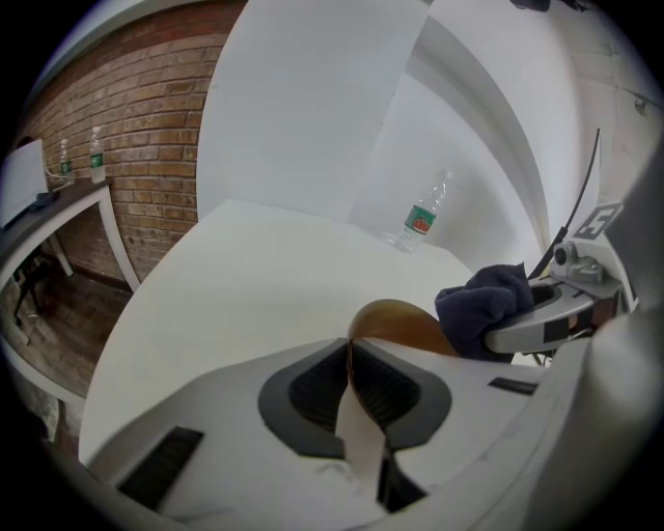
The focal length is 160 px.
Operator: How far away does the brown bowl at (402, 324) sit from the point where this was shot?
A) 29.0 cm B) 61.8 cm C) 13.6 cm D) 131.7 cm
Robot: C
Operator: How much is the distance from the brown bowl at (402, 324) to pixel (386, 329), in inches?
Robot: 0.7 in
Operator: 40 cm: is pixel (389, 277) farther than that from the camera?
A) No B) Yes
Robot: A
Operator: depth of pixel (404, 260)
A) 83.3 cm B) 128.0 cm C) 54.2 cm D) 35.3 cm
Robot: D
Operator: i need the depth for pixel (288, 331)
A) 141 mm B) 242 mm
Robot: A
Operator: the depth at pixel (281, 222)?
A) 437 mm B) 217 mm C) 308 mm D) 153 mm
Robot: C
